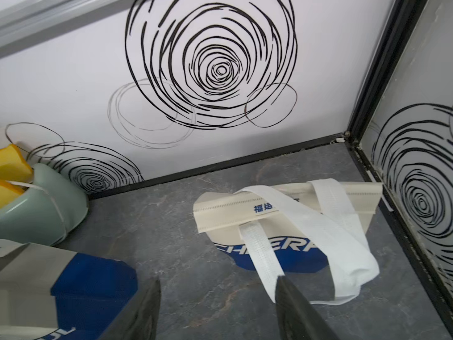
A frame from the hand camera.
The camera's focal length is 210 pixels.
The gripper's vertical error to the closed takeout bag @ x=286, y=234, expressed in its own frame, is 109 millimetres down.
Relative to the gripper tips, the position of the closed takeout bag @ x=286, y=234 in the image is higher.
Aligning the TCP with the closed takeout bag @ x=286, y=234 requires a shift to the right.
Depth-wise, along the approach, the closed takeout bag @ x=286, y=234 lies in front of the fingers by 147 millimetres.
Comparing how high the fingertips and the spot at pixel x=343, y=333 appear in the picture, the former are higher.
